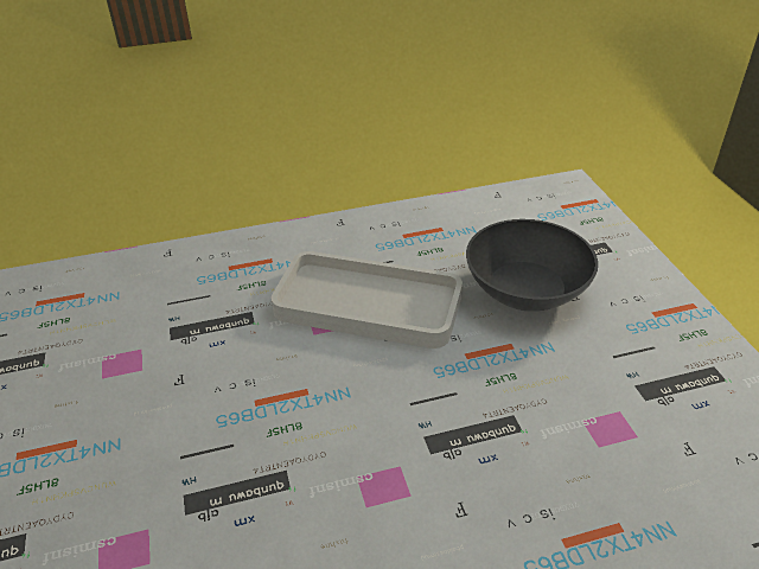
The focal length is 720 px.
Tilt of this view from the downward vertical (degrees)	50
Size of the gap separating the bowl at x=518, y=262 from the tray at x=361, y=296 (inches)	0.5
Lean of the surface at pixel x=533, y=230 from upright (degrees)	24
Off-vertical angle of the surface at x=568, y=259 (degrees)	37
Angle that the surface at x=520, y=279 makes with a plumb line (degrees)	90
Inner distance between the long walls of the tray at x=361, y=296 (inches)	3.3
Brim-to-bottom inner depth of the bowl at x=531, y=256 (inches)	1.5
